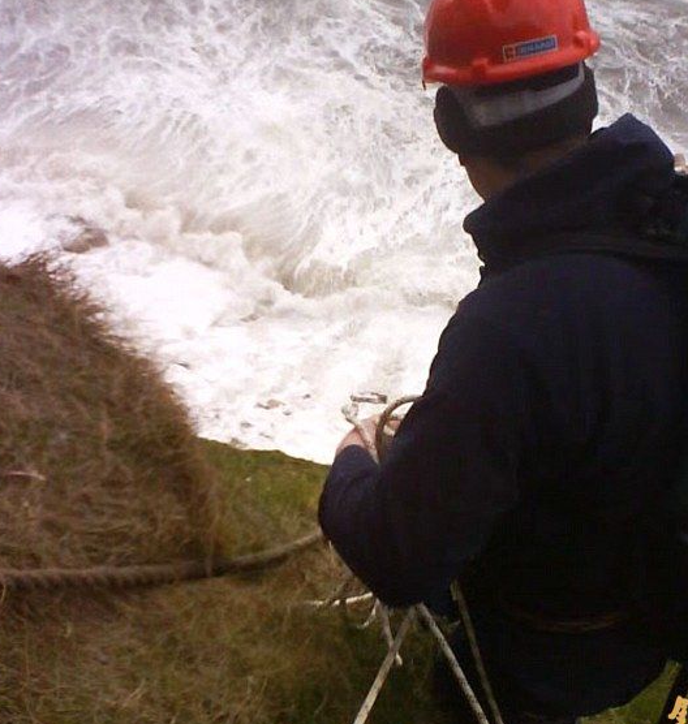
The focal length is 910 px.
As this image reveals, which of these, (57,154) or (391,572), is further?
(57,154)

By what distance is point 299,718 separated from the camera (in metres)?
2.54

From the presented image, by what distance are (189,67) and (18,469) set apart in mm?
7256

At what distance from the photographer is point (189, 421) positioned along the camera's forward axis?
3.23 m

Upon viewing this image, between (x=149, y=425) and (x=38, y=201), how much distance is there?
4277 millimetres

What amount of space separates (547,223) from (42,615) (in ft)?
5.27

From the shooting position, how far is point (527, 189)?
1.87 meters

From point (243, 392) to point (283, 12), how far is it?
21.4 feet

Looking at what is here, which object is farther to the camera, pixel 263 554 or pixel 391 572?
pixel 263 554

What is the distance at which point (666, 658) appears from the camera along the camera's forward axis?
2.52 metres

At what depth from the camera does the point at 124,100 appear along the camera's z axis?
8.45 m

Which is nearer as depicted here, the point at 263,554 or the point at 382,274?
the point at 263,554

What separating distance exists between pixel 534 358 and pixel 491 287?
18cm

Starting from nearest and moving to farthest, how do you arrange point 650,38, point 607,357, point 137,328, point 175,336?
point 607,357 → point 137,328 → point 175,336 → point 650,38

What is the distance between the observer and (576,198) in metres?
1.85

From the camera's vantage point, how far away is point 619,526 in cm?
207

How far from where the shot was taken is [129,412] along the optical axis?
3035 mm

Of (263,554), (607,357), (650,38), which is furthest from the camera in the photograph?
(650,38)

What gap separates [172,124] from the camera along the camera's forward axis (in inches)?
323

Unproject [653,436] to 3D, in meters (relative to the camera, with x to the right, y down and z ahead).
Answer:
(0.63, 0.15, 1.86)

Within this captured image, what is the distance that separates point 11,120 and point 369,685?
22.1ft

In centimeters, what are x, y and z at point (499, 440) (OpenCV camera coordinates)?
(30, 15, 177)

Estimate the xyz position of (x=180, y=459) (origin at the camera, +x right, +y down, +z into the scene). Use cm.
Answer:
(-54, 32, 302)
